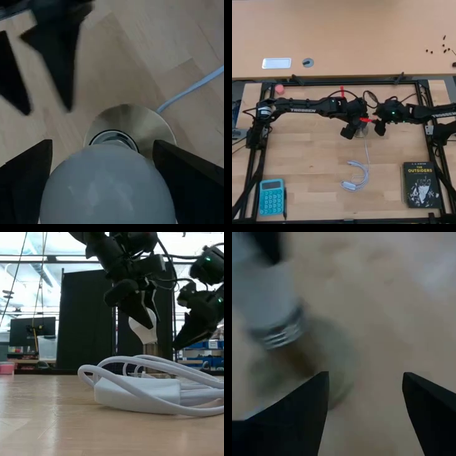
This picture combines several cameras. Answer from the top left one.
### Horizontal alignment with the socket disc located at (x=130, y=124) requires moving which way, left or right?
right

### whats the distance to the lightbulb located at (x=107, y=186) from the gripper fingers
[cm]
3.5

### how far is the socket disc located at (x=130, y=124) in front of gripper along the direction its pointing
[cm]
11.1

